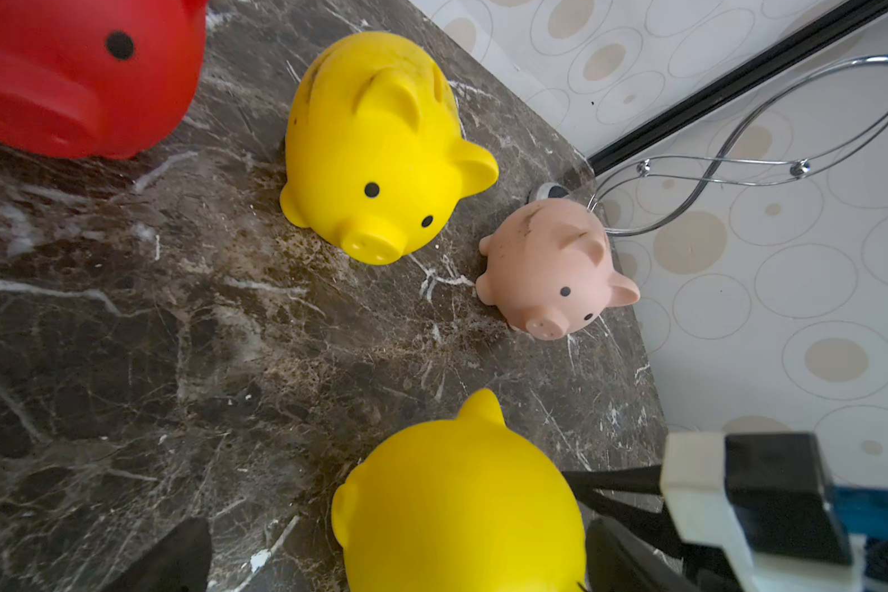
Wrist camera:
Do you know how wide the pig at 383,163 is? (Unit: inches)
4.5 inches or so.
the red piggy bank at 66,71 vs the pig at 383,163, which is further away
Looks like the pig.
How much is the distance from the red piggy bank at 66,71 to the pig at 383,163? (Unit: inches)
approx 4.5 inches
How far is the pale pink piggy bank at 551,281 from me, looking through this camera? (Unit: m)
Around 0.293 meters.
